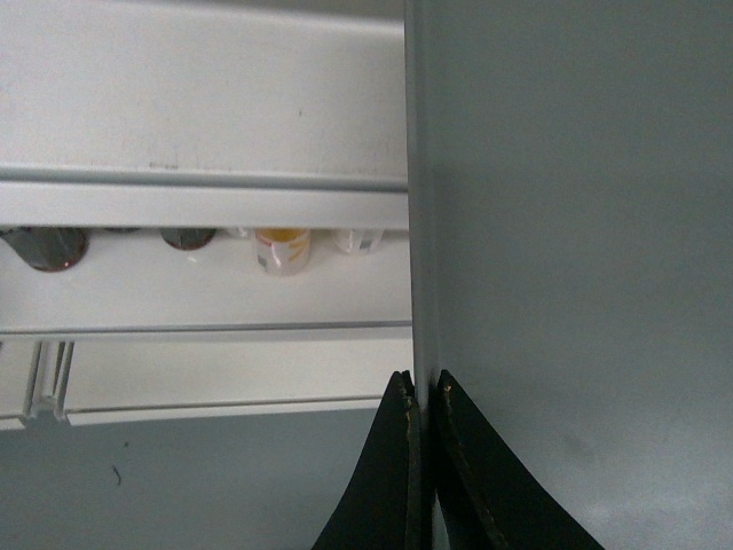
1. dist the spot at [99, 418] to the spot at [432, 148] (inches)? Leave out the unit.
26.0
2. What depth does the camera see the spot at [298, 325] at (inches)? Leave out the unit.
21.4
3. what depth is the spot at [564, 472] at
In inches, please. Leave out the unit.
4.0
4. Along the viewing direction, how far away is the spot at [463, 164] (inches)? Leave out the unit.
4.7
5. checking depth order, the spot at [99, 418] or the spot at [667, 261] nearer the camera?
spot at [667, 261]
